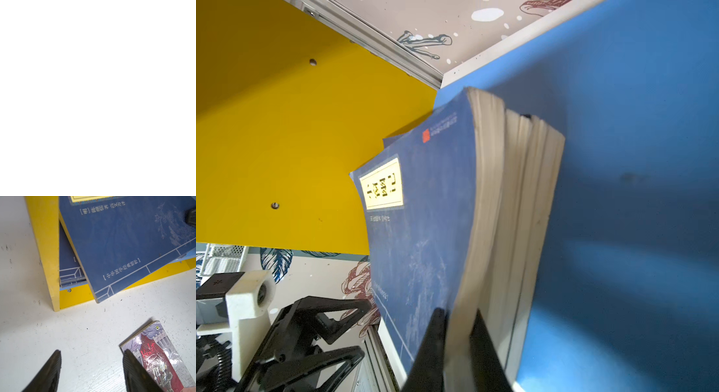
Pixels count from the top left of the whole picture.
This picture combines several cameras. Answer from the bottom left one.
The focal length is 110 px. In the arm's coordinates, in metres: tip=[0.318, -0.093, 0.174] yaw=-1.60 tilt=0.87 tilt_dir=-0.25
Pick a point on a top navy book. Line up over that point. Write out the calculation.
Top navy book: pixel (122, 246)
Going straight down, the gripper lands at: (71, 345)
Offset right in the picture ~ 0.033 m
Offset up in the picture ~ 0.103 m
Picture right, in the arm's axes = (cos(yaw), sin(yaw)) = (cos(-1.60), sin(-1.60)) = (-0.029, -1.000)
Picture up, in the arm's axes = (-sin(yaw), cos(yaw)) = (1.000, -0.029)
Move = offset right * picture right + offset up * picture up = 0.033 * (-0.029, -1.000) + 0.103 * (1.000, -0.029) = (0.102, -0.036) m
New position = tip + move = (0.318, -0.093) + (0.102, -0.036) = (0.420, -0.129) m
Distance to move = sqrt(0.102**2 + (-0.036)**2) = 0.108 m
Already lined up (within 0.02 m)? 0.108 >= 0.02, so no
